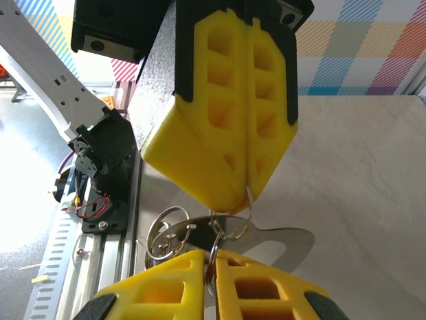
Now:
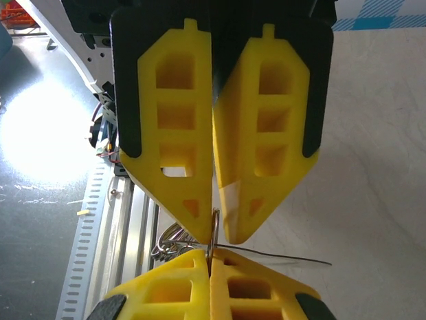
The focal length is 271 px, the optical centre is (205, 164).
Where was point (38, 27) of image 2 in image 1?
[4, 79]
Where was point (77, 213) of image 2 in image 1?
[32, 281]
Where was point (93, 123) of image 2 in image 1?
[59, 176]
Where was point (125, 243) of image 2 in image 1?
hidden
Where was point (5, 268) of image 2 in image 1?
out of view
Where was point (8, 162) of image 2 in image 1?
out of view
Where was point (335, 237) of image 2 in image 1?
[327, 289]
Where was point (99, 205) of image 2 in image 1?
[61, 269]
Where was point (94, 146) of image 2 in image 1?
[59, 201]
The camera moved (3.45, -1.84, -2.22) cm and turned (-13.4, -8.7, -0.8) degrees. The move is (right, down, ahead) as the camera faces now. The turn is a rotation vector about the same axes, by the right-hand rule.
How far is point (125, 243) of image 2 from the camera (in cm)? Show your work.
Same point in image 1: hidden, so can't triangulate
Depth ≈ 43.6 cm
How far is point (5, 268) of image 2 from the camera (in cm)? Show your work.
Same point in image 1: out of view, so can't triangulate
Depth ≈ 42.7 cm
